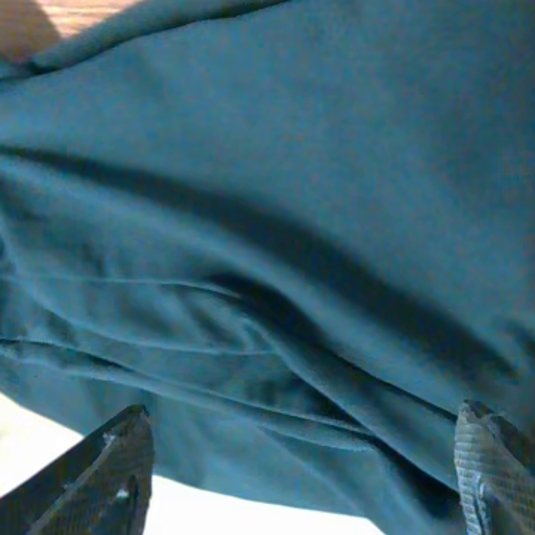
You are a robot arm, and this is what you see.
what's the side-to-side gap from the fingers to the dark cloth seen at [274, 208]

1.1 cm to the left

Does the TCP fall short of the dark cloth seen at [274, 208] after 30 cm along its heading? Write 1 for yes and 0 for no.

0

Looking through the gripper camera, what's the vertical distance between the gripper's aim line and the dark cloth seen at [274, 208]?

1.0 cm up

